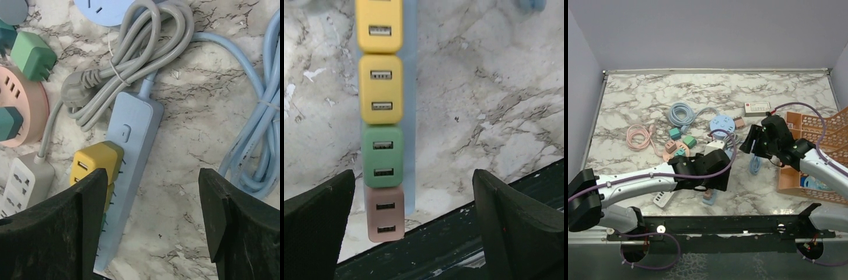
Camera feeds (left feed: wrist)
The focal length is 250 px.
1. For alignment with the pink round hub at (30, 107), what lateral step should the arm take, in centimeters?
15.8 centimeters to the left
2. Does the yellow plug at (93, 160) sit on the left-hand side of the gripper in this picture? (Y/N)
Y
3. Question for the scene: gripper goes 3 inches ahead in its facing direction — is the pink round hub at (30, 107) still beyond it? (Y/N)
Y
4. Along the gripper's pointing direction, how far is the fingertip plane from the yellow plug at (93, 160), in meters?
0.049 meters
